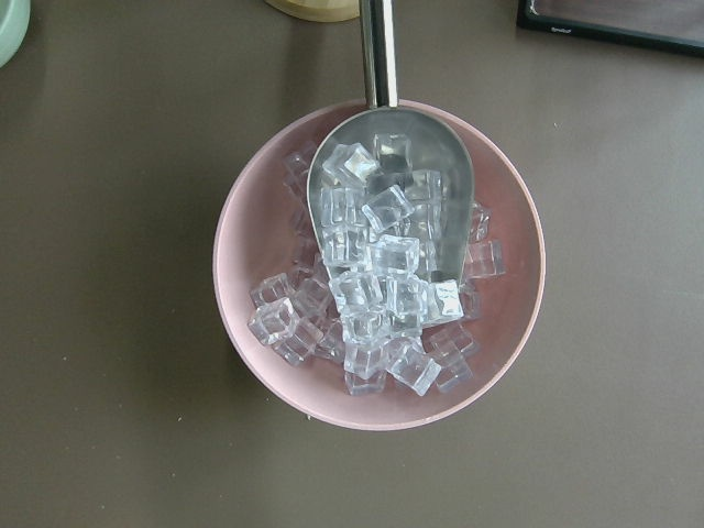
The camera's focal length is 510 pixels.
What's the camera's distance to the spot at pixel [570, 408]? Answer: 0.408m
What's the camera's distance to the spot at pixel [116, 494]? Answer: 0.383m
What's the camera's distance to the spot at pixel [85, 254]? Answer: 0.382m
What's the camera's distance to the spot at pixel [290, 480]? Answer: 0.393m
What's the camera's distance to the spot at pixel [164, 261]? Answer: 0.386m
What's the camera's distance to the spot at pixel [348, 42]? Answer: 0.396m
